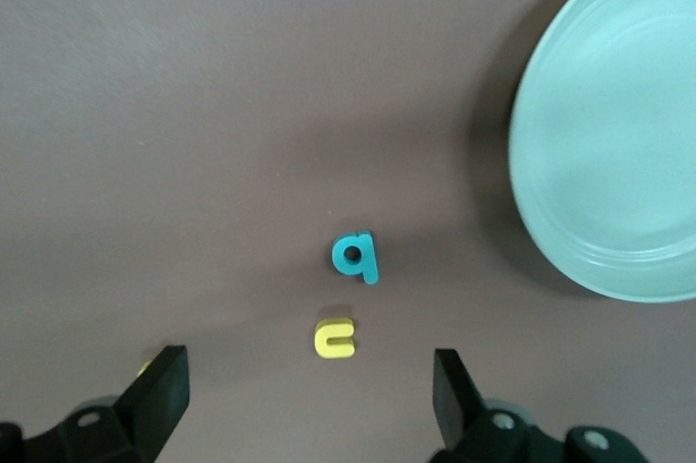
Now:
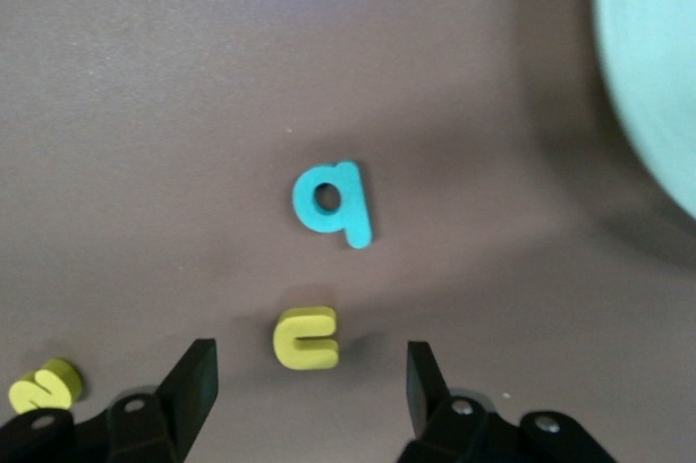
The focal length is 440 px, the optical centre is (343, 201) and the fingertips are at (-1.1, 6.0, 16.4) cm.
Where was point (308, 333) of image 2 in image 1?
[336, 335]
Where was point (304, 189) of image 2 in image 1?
[338, 249]
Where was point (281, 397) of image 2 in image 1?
[317, 377]
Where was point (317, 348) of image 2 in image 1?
[341, 344]
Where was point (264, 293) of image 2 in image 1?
[308, 310]
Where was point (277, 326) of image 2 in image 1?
[316, 330]
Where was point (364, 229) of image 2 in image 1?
[374, 273]
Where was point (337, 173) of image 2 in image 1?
[359, 240]
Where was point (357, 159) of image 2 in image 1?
[371, 229]
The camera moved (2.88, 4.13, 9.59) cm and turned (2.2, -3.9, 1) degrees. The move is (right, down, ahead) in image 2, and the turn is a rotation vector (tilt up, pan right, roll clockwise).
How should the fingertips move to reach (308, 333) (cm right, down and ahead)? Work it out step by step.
Match in image 1: (336, 335)
Lens distortion: small
With the camera's turn undone = (336, 335) rotated by (-2.2, 3.9, -1) degrees = (369, 354)
Shift in x = 369 - 308 = 61 px
Pixels from centre = 369 - 343 = 26 px
Depth = (focal length * move right - pixels from centre * move ahead) / shift = (440 * 2.88 - 26 * 9.59) / 61 = (1267.2 - 249.34) / 61 = 1017.86 / 61 = 16.7 cm
Right of the camera = (x - centre x) * depth / focal length = (308 - 343) * 16.7 / 440 = -1.3 cm
Down from the camera = (y - centre y) * depth / focal length = (333 - 201) * 16.7 / 440 = 5.0 cm
From the fingertips = (right, down, depth) - fingertips = (-1.3, 5.0, 16.7) - (-1.1, 6.0, 16.4) = (-0.2, -1.0, 0.3) cm
If I closed now, would that point be between the fingertips? yes
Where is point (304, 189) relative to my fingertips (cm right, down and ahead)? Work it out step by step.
Match in image 1: (338, 249)
Lens distortion: small
With the camera's turn undone = (338, 249) rotated by (-2.2, 3.9, -1) degrees = (369, 266)
Shift in y = 266 - 189 = 77 px
Pixels from centre = 266 - 201 = 65 px
Depth = (focal length * move down - pixels from centre * move ahead) / shift = (440 * 4.13 - 65 * 9.59) / 77 = (1817.2 - 623.35) / 77 = 1193.85 / 77 = 15.5 cm
Right of the camera = (x - centre x) * depth / focal length = (304 - 343) * 15.5 / 440 = -1.4 cm
Down from the camera = (y - centre y) * depth / focal length = (189 - 201) * 15.5 / 440 = -0.4 cm
From the fingertips = (right, down, depth) - fingertips = (-1.4, -0.4, 15.5) - (-1.1, 6.0, 16.4) = (-0.3, -6.4, -0.9) cm
If I closed now, would that point be between the fingertips? no
